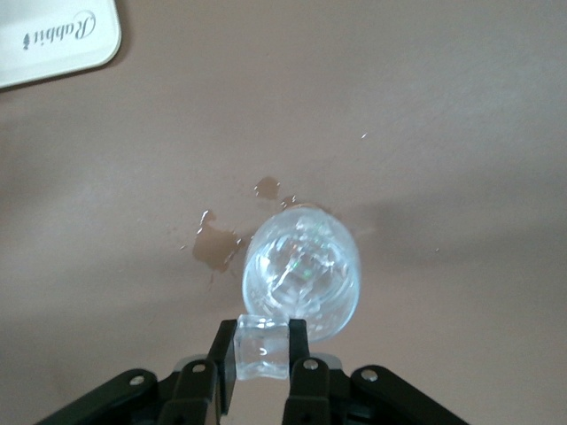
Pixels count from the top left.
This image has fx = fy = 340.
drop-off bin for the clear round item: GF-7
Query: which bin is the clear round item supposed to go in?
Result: it should go in bin GF-7.
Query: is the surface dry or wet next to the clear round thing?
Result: it's wet, with a few small puddles of liquid on it.
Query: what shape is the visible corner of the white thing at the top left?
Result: rounded
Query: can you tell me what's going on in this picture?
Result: a black gripper has a clear, blocky piece between its fingers, right by a clear round object on a plain greyish surface. there are a few splashes of liquid nearby, and part of a white item with writing on it shows in the top left corner.
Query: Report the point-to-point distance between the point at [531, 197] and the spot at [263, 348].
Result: ~350mm
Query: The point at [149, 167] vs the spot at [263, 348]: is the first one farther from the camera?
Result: yes
